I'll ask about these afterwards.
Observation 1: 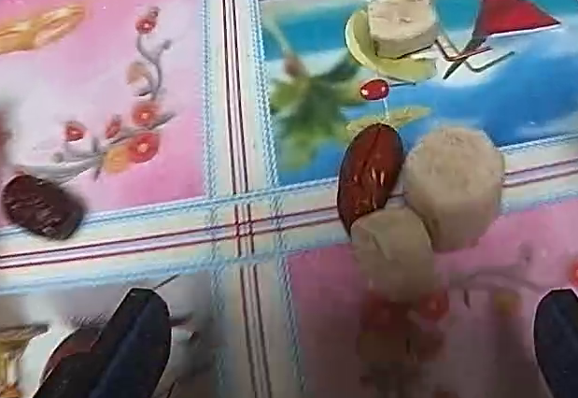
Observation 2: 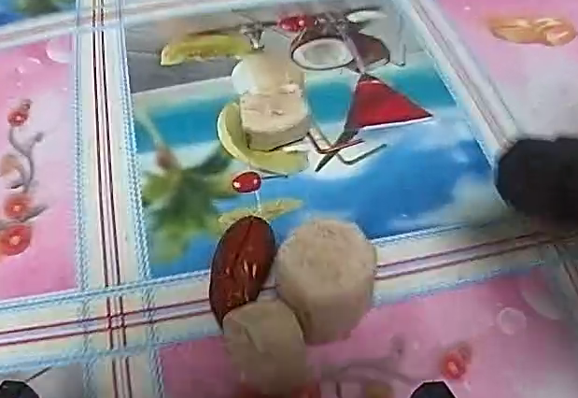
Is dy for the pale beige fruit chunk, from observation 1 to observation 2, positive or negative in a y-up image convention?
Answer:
negative
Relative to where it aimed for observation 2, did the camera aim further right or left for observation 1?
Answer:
left
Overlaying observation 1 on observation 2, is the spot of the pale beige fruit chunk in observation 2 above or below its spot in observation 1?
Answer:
below
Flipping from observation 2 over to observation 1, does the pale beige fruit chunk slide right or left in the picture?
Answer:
right
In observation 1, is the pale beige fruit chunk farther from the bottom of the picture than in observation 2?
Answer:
yes
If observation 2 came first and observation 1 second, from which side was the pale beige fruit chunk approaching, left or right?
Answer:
left
